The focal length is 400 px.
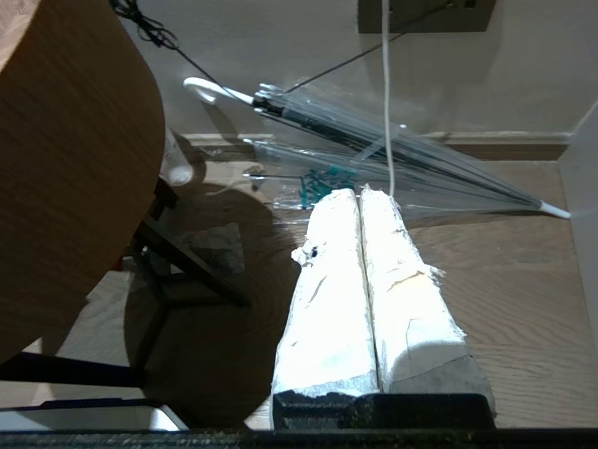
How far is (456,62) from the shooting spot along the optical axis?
0.591m

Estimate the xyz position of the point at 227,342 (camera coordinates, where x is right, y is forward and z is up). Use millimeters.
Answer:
(-128, 718, -210)

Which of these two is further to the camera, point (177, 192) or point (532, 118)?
point (177, 192)

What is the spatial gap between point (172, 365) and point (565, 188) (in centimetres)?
80.6

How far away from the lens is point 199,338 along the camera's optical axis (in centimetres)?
72.7

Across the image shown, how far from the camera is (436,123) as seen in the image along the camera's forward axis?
73.6 centimetres

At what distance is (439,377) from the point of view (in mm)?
67

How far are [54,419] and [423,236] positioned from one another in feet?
2.048

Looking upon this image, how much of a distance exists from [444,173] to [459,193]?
56 mm

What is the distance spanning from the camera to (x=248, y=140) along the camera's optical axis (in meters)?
0.803

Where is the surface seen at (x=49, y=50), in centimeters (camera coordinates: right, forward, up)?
(-13.8, 22.8, 9.6)

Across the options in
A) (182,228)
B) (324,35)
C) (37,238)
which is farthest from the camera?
(182,228)

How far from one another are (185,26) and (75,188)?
1.327 feet

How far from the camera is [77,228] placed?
0.277 metres

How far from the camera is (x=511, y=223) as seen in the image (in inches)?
29.04

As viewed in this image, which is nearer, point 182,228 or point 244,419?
point 244,419

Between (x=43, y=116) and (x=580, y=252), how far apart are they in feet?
2.606

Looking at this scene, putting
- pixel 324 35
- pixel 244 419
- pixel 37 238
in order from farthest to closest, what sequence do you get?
pixel 244 419 > pixel 324 35 > pixel 37 238

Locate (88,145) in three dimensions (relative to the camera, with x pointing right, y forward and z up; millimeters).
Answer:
(-136, 265, 51)

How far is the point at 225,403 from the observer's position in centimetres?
68.3

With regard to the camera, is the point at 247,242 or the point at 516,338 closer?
the point at 516,338

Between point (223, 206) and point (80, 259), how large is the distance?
0.534 meters

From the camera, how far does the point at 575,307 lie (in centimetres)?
66.3
